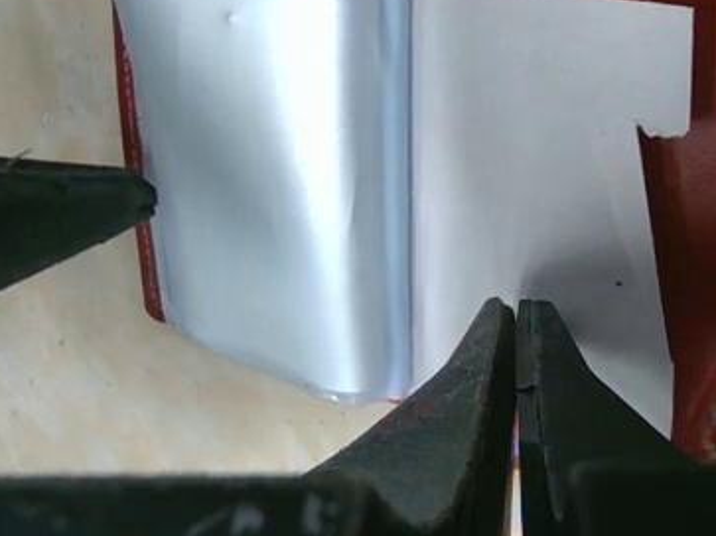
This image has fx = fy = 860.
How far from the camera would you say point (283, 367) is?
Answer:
That's 19.6 cm.
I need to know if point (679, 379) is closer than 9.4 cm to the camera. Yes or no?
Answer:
no
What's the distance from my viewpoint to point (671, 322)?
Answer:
Estimated at 13.6 cm.
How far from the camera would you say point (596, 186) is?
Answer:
It's 13.7 cm away.
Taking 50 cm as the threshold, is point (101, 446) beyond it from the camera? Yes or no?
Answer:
no
